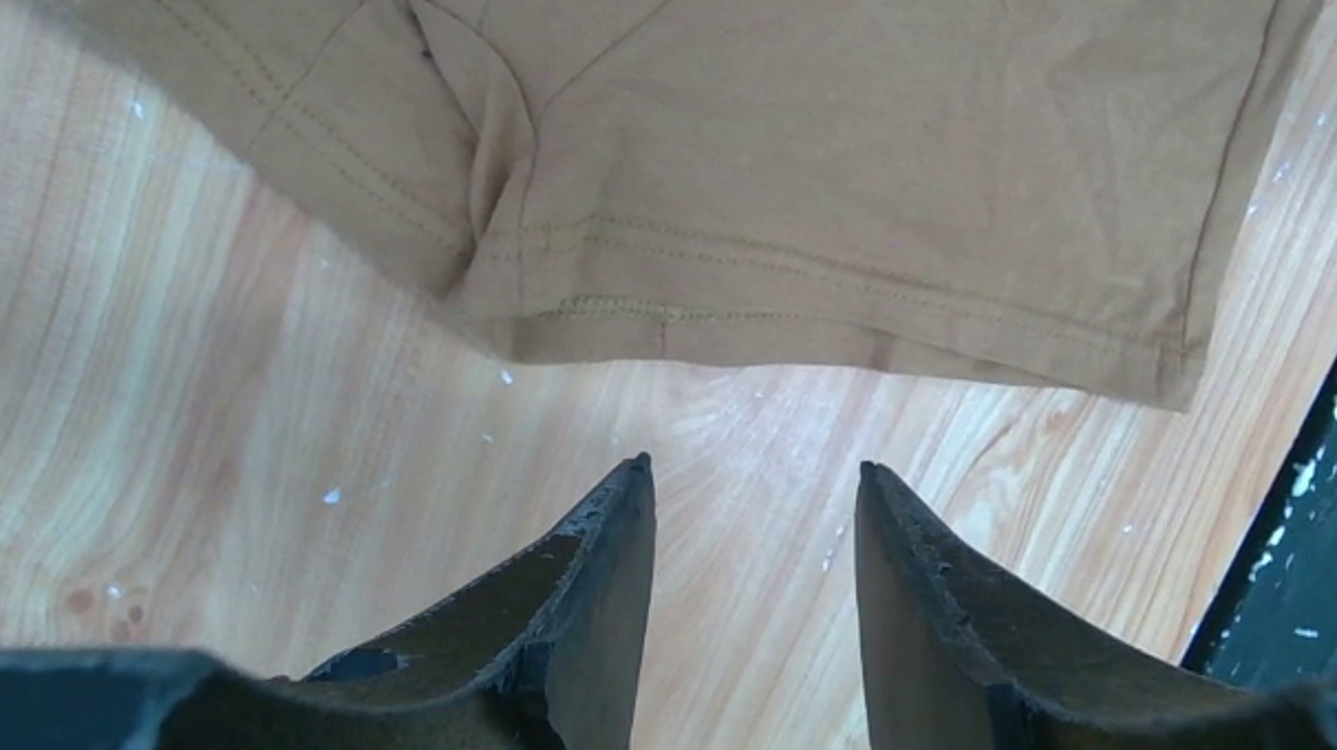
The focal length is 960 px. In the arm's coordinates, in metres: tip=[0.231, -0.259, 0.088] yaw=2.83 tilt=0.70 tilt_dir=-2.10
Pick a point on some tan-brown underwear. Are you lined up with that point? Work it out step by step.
Tan-brown underwear: at (742, 95)
Going straight down, the gripper lands at: (695, 371)
Gap right in the picture ≈ 0.010 m
Gap up in the picture ≈ 0.063 m
Picture right, in the arm's axes = (cos(yaw), sin(yaw)) = (cos(2.83), sin(2.83)) = (-0.952, 0.307)
Picture up, in the arm's axes = (-sin(yaw), cos(yaw)) = (-0.307, -0.952)
Move = gap right · picture right + gap up · picture up = 0.010 · (-0.952, 0.307) + 0.063 · (-0.307, -0.952) = (-0.029, -0.057) m
Goal = tip + move = (0.231, -0.259) + (-0.029, -0.057) = (0.202, -0.316) m
Length of the move = √((-0.029)² + (-0.057)²) = 0.064 m
Lined up (within 0.02 m)? 0.064 ≥ 0.02, so no
